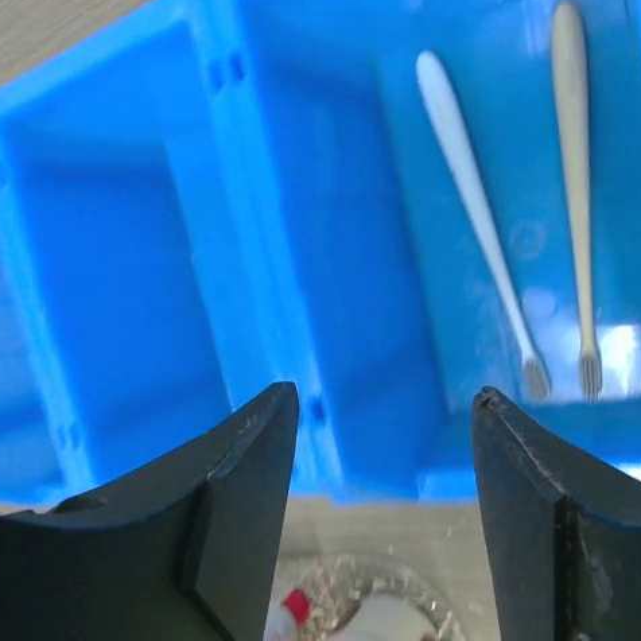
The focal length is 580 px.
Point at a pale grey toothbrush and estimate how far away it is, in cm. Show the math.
Location: (439, 101)
Edges: (423, 53), (546, 398)
Span in pixels = √((546 − 423)² + (398 − 53)²) = 366 px
Physical span ≈ 18.3 cm
Distance = focal length × physical span / span in pixels = 580 × 18.3 / 366 = 29.0 cm
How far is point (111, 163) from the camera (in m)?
0.335
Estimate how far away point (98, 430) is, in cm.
30.4
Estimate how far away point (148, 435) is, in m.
0.331
